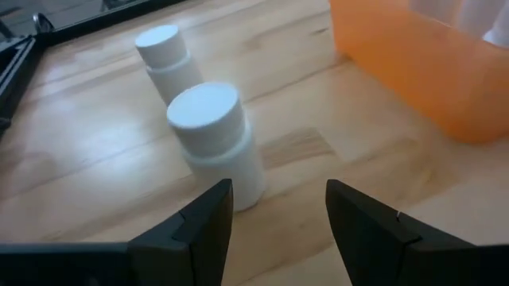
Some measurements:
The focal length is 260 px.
* **L/R offset to the cap at x=161, y=48 (cm; count right as positive):** -8
* **fingertip plane to the cap at x=161, y=48 (cm):** 10
* **TCP vertical move in camera frame for the cap at x=161, y=48:** up
